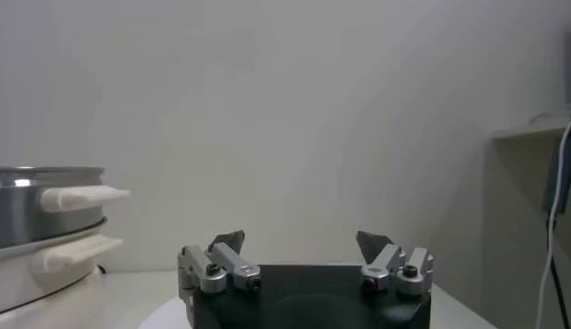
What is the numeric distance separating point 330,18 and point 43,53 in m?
0.624

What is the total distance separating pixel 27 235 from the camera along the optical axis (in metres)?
0.292

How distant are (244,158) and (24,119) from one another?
0.475 meters

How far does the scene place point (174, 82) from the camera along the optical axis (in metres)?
0.649

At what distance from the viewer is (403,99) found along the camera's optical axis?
2.311ft

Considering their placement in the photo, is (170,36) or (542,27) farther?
(542,27)

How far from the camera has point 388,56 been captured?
0.698 meters

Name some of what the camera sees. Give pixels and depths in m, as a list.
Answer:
- steamer [39,234]: 0.302 m

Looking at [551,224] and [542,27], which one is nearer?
[551,224]

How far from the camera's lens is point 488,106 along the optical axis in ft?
2.392

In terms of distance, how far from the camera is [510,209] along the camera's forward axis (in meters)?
0.743

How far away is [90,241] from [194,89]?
1.299ft

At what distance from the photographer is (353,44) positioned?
0.687 meters

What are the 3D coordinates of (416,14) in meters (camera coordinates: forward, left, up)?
(0.703, -0.311, 0.357)

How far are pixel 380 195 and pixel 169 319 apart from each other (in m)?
0.509

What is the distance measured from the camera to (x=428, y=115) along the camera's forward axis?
2.338 feet

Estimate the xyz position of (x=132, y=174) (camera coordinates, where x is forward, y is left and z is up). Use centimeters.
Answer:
(64.5, 33.2, -2.1)

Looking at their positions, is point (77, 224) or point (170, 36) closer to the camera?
point (77, 224)
